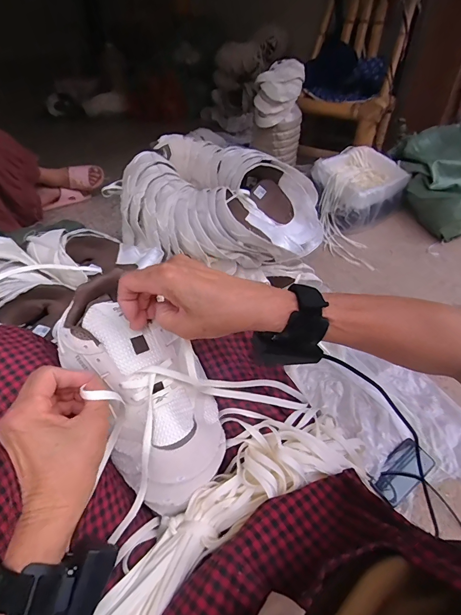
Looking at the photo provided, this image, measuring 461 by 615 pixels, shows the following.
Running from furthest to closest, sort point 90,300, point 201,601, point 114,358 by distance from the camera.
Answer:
point 90,300, point 114,358, point 201,601

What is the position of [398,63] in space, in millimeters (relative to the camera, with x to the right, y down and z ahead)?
(676, -981, 1398)

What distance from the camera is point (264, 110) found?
1.29 metres

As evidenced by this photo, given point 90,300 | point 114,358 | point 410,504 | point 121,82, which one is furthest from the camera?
point 121,82

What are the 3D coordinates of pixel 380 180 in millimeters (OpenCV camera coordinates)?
(599, -507, 1391)

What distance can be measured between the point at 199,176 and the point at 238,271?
10.34 inches

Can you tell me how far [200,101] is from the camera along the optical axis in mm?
2171

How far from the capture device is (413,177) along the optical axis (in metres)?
1.31

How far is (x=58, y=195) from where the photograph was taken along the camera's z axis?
142.3cm

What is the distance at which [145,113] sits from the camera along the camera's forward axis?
2116mm

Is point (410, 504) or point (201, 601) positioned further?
point (410, 504)

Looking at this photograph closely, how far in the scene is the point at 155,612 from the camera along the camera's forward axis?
293mm

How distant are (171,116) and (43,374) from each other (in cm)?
220.0

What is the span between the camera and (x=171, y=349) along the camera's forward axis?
1.271 feet

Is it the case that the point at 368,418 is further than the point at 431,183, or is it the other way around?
the point at 431,183

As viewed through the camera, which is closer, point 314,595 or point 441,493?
point 314,595

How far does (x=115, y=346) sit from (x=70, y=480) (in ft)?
0.45

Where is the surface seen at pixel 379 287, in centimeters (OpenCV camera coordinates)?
(51.9, -6.9, 121.1)

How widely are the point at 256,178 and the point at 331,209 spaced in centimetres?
48.7

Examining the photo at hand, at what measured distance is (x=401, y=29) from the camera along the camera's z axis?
131.7 centimetres

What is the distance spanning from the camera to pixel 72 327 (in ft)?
1.19

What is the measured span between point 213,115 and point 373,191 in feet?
4.17

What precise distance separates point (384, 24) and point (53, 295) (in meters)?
1.61
